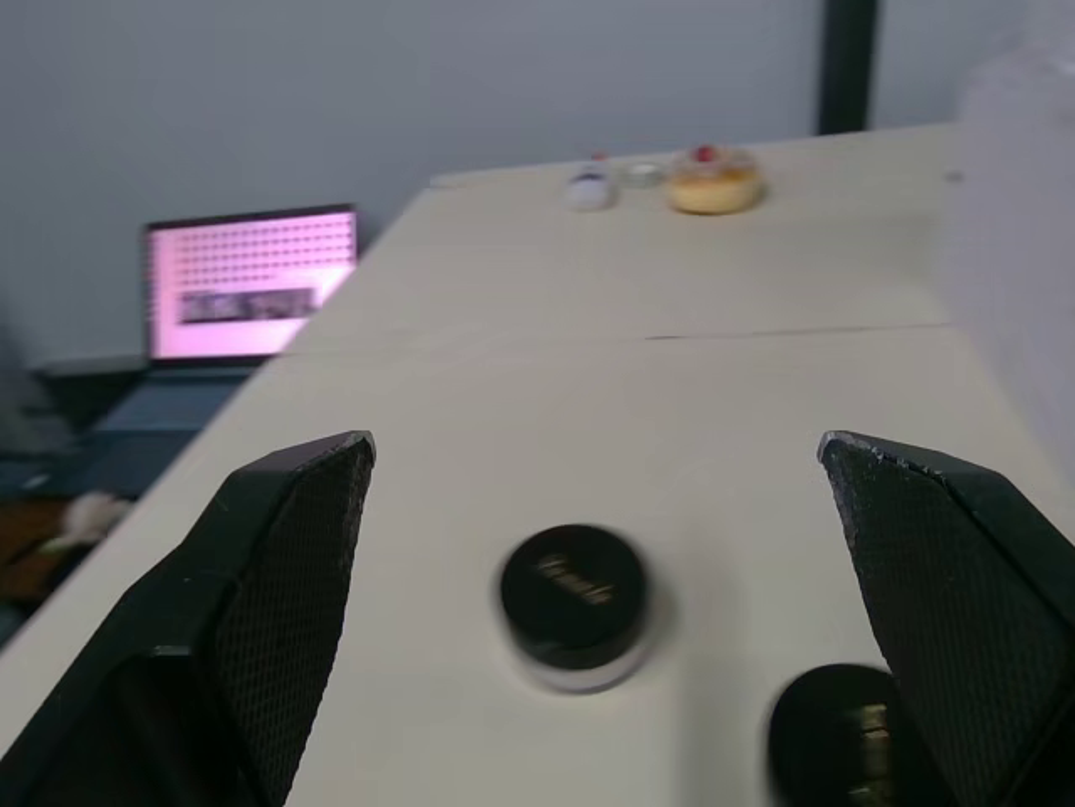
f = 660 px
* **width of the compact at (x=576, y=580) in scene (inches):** 1.8
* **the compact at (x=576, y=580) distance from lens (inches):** 8.6
